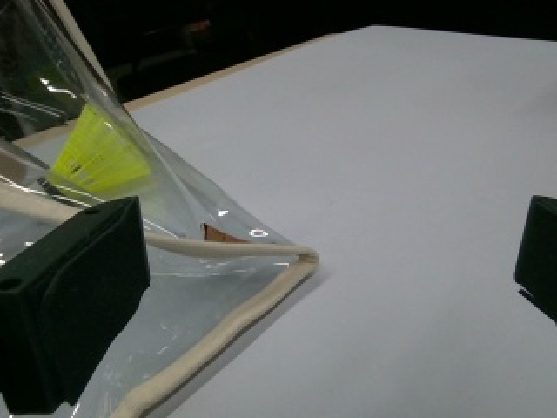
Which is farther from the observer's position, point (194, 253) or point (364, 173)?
point (364, 173)

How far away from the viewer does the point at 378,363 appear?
5.94 inches

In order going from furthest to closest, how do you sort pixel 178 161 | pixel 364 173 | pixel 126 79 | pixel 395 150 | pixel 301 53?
pixel 126 79
pixel 301 53
pixel 178 161
pixel 395 150
pixel 364 173

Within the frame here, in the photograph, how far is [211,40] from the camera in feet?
5.197

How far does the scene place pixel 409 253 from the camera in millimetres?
199

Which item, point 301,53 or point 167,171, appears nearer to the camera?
point 167,171

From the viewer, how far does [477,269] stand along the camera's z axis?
18.4 centimetres

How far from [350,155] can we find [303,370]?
0.184 metres

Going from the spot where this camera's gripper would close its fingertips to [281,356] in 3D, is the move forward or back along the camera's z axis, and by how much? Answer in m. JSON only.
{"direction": "forward", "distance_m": 0.048}

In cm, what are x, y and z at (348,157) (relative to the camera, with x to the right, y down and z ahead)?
(5.5, -4.0, 29.1)

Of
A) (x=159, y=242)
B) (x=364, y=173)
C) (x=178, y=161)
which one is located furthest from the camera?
(x=178, y=161)

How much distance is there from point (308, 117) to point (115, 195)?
187 mm

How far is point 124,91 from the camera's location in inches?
48.21

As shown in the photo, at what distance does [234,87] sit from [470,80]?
27.2 centimetres

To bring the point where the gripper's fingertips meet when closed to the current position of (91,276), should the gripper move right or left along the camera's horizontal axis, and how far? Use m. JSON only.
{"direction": "left", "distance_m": 0.053}

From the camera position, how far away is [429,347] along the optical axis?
153 mm

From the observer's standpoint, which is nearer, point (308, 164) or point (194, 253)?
point (194, 253)

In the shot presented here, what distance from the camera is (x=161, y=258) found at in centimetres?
21.6

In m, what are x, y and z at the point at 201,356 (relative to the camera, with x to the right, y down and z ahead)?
(-0.031, 0.060, 0.157)

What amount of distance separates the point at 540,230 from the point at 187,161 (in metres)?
0.276

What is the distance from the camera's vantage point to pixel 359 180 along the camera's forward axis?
10.36 inches

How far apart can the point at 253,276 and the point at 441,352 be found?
0.097 meters

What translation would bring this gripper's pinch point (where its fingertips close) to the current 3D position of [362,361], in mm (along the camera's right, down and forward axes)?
(16, 56, 41)

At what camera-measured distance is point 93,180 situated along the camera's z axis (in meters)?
0.282

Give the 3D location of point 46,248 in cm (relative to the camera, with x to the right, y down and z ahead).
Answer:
(-4.1, 0.7, 7.0)

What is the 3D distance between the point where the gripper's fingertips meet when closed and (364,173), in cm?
16.9

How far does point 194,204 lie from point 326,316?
129 millimetres
